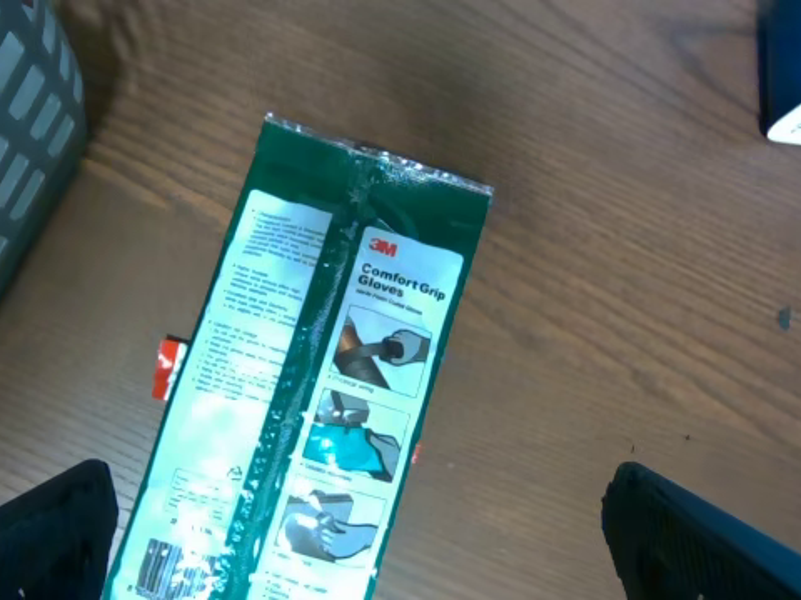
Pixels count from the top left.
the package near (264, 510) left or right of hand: Left.
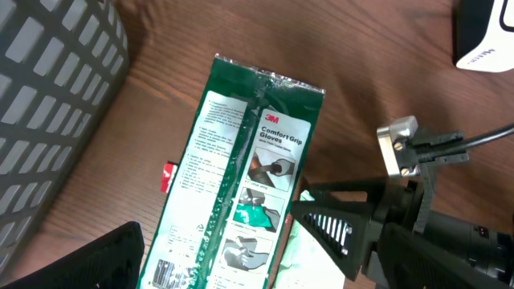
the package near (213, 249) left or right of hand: Left.
